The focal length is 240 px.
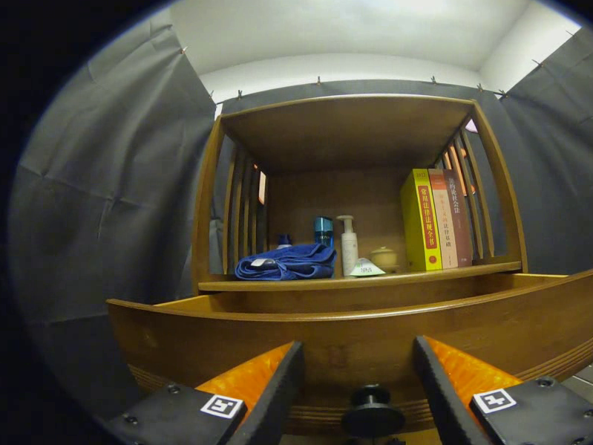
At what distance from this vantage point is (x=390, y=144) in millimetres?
597

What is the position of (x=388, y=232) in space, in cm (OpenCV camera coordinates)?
(25.9, 3.1, 65.3)

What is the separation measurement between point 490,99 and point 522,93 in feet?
1.299

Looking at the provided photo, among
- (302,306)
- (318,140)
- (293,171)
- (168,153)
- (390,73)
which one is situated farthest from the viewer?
(390,73)

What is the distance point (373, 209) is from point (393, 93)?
1064mm

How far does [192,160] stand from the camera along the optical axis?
1186 mm

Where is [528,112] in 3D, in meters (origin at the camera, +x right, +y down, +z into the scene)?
(1.492, -0.999, 0.933)

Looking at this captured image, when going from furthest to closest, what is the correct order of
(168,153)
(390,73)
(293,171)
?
1. (390,73)
2. (168,153)
3. (293,171)

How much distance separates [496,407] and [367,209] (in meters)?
0.679

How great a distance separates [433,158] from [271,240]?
1.872 feet

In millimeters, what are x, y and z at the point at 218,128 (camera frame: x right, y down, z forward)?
(-192, -247, 506)

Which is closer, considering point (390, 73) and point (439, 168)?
point (439, 168)

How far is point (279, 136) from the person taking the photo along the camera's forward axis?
58.8cm

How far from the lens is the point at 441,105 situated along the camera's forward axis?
0.409 m

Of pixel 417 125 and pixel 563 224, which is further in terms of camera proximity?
pixel 563 224

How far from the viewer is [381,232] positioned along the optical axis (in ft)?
2.158

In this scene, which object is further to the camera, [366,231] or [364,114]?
[366,231]

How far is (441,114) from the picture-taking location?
0.439 metres

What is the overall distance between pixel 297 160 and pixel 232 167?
0.214 meters

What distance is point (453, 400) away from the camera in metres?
0.052

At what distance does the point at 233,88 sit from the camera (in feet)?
5.301

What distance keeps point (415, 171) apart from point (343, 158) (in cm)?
23.1

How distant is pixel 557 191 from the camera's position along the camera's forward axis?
725mm
